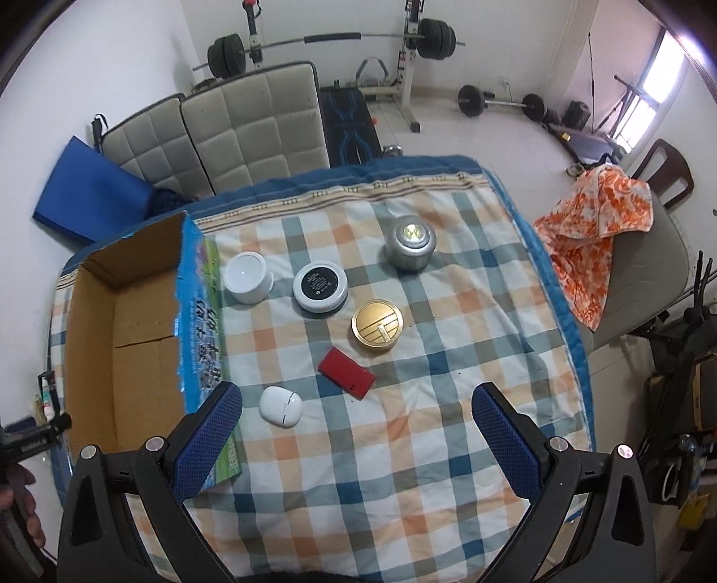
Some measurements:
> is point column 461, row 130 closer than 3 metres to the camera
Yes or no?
Yes.
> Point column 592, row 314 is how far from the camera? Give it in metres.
I'd say 0.653 metres.
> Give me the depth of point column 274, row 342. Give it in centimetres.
35.2 centimetres, roughly.
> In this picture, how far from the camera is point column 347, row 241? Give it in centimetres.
40.5 centimetres from the camera.
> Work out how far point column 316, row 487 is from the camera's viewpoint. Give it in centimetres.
That's 28.1 centimetres.
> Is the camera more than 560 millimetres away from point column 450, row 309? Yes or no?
No.
